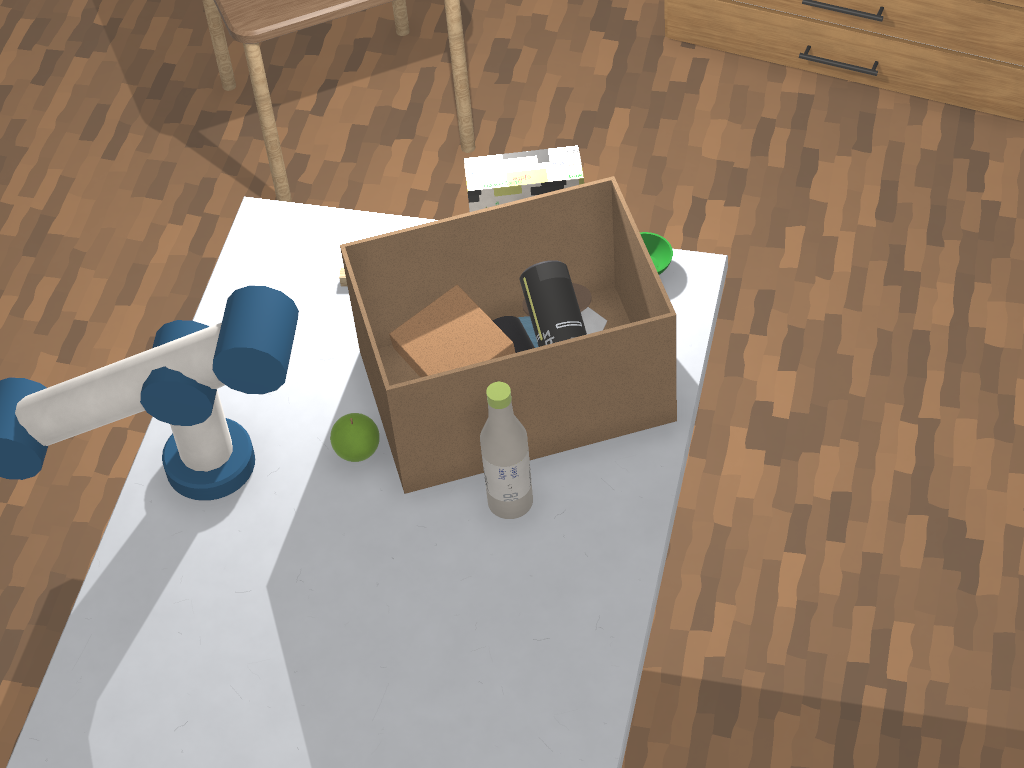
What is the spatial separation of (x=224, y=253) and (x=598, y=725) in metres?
0.962

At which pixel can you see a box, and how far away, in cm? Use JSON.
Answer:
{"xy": [449, 336], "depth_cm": 270.4}

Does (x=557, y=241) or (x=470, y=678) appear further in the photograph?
(x=557, y=241)

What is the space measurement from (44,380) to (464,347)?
1324mm

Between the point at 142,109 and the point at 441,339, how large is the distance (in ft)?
5.594

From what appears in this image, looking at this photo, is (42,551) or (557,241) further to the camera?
(42,551)

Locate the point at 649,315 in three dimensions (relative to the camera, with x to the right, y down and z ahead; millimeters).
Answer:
(183, -91, 2744)

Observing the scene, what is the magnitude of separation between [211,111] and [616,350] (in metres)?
1.794

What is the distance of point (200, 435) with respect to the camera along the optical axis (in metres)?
2.670

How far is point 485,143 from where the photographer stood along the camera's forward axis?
4.069 metres

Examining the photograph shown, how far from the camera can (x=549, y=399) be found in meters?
2.663

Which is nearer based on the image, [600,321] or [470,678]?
[470,678]

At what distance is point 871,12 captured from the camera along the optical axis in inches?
155.47

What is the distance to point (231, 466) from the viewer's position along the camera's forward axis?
8.961 ft

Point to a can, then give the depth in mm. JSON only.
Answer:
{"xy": [552, 302], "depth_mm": 2696}

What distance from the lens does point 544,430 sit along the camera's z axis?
2.709 metres

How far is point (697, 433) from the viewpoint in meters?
3.585

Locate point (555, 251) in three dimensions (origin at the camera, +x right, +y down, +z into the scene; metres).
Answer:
(0.060, -0.183, 2.838)

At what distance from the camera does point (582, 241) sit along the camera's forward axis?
2.838 metres
